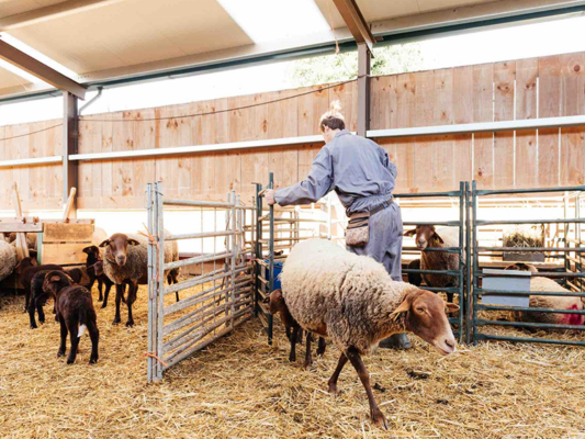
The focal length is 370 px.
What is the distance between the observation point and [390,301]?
234 centimetres

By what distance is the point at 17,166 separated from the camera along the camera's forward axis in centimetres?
1030

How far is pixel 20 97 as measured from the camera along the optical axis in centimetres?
1058

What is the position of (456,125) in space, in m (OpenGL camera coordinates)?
(2.75, 1.58, -6.12)

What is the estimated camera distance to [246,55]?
308 inches

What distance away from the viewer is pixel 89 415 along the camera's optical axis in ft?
8.35

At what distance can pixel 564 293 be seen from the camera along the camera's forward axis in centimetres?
357

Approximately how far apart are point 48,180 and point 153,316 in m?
8.76

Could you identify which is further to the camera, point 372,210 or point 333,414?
point 372,210

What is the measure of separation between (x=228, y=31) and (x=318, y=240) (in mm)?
5528

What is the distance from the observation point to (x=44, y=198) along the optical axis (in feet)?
32.3

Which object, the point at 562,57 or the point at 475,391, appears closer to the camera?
the point at 475,391

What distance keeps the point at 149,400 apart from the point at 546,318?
410cm

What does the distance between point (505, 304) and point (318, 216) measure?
4530mm

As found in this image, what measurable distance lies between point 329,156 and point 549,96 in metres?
4.72

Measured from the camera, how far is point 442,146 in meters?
6.34

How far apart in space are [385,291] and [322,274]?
52 centimetres

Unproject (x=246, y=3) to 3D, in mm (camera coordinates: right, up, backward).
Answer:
(-802, 3784, -6542)

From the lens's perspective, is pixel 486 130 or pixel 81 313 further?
pixel 486 130

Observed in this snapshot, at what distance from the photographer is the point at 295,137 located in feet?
24.1

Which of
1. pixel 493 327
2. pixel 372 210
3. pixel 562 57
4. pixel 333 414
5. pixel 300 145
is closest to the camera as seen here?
pixel 333 414

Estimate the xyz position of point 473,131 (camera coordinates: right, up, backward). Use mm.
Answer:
(3022, 1473, -6061)

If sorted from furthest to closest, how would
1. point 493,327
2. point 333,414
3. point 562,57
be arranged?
point 562,57
point 493,327
point 333,414
